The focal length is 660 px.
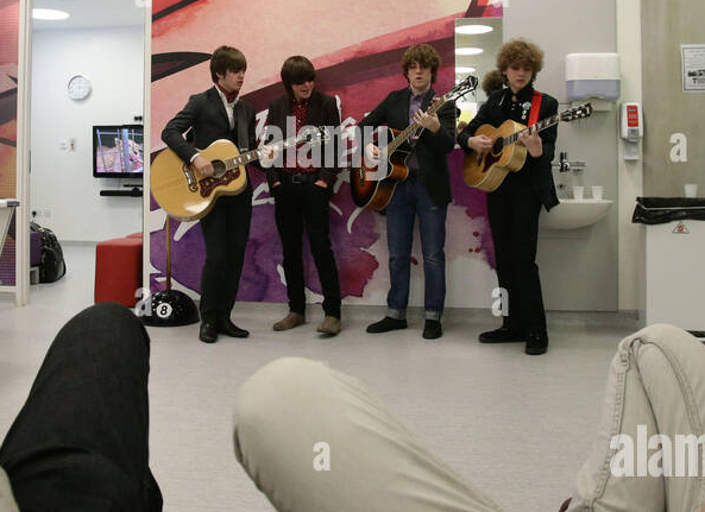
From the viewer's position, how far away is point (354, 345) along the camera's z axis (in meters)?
3.76

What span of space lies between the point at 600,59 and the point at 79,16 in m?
6.42

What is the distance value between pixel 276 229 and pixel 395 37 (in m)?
1.56

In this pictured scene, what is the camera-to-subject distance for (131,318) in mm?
1084

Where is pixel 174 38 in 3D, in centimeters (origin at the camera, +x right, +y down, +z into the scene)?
(-131, -160, 462)

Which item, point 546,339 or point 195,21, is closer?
point 546,339

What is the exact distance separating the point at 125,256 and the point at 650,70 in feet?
12.2

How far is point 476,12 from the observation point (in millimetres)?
4364

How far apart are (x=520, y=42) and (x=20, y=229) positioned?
3770 millimetres

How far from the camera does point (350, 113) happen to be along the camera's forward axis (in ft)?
14.8

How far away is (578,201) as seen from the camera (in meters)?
4.27

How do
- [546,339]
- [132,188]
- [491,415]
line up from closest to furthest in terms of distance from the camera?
[491,415] < [546,339] < [132,188]

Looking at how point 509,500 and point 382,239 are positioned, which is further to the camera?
point 382,239

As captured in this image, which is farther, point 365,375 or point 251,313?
point 251,313

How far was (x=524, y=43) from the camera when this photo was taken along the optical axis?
3909 millimetres

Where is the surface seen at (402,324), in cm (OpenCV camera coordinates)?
(30, 42, 418)

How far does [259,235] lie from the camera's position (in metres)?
4.59

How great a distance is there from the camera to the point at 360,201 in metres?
4.24

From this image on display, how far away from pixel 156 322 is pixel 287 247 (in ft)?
3.30

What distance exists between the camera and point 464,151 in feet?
14.1

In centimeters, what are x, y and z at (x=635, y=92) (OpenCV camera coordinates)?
(187, -110, 438)

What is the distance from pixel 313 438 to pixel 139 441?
0.27m

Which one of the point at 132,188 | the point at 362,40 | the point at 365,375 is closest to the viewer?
the point at 365,375
